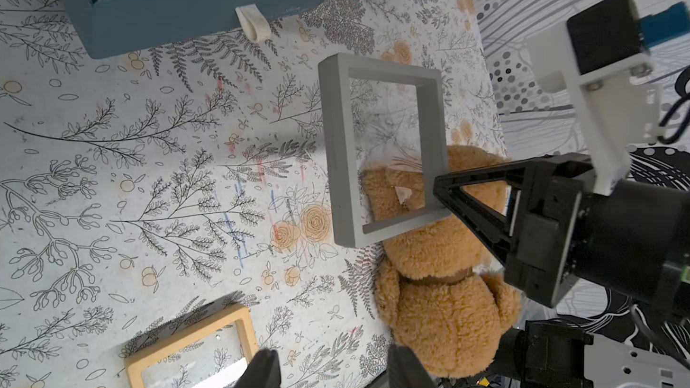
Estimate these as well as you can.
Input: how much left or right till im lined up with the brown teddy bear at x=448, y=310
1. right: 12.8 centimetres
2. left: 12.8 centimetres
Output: 1
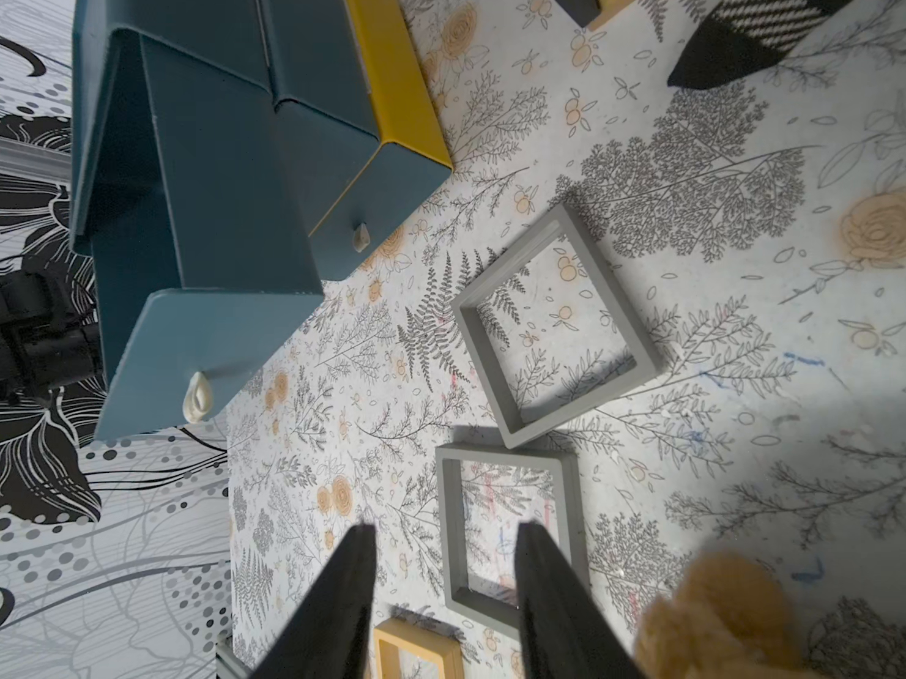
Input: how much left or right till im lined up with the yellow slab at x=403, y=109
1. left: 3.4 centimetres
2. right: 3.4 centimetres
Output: 1
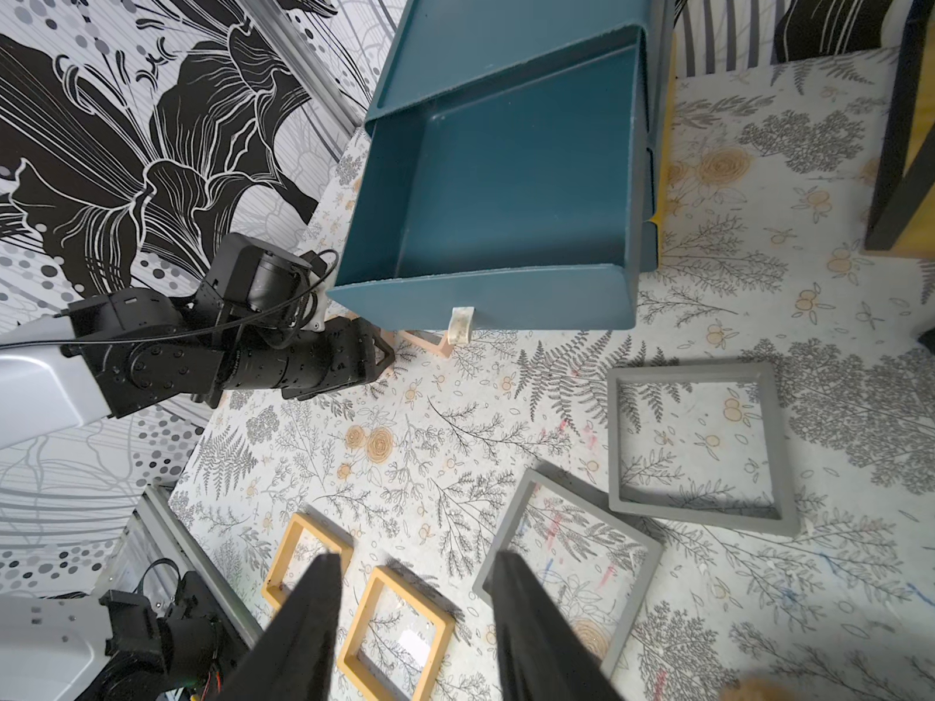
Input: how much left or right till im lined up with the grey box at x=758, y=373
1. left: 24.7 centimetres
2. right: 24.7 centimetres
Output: 2
